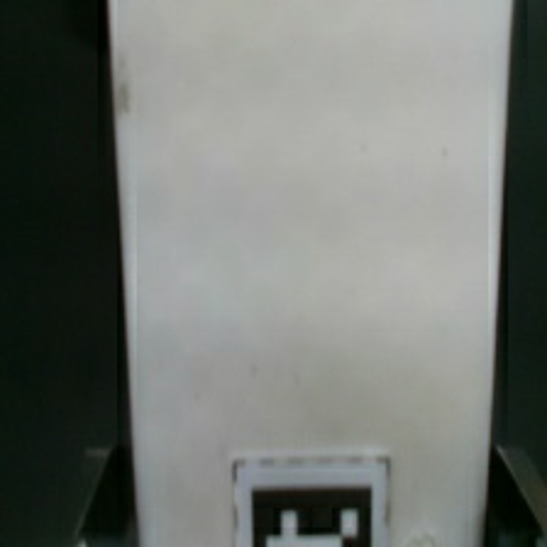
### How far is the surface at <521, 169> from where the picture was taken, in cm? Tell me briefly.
Roughly 24.2 centimeters.

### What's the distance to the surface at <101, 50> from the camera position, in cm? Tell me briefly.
It's 20.3 centimeters away.

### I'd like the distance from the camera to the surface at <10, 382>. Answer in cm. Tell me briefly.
That's 22.6 centimeters.

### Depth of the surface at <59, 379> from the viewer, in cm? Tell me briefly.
That's 22.6 centimeters.

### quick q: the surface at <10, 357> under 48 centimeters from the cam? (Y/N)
Y

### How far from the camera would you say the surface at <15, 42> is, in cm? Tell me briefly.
Roughly 19.9 centimeters from the viewpoint.

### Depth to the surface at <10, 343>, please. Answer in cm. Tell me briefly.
It's 22.2 centimeters away.

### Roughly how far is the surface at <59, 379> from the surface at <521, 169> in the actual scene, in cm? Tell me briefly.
~28.9 centimeters

